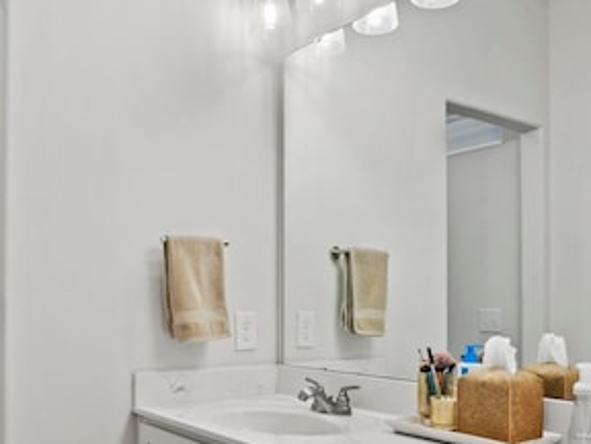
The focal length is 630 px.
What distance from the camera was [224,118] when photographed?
212 cm

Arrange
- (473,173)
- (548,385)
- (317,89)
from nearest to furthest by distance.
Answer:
1. (548,385)
2. (473,173)
3. (317,89)

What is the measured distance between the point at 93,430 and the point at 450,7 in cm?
152

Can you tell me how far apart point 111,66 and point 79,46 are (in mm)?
107

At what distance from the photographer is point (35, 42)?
5.71 ft

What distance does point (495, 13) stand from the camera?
172 cm

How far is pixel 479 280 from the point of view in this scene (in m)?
1.71

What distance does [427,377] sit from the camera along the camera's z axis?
5.20 ft

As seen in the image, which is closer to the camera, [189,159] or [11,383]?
[11,383]

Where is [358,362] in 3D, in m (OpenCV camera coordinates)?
(0.19, 0.45, 1.98)

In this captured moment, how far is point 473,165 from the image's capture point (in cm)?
175

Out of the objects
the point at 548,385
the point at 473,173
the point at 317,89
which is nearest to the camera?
the point at 548,385

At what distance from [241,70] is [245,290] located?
28.8 inches

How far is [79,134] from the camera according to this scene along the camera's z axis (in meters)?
1.78

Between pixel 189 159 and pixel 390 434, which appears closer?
pixel 390 434

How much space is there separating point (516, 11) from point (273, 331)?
117 cm

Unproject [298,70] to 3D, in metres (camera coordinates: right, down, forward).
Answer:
(0.00, -0.49, 2.23)

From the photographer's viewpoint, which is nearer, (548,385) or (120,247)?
(548,385)

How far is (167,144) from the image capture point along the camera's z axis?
1.97 metres

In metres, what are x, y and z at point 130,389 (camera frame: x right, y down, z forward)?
(-0.49, 0.50, 1.80)

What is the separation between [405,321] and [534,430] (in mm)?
538

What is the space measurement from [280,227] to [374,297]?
0.43 metres

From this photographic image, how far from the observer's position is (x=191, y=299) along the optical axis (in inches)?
73.4
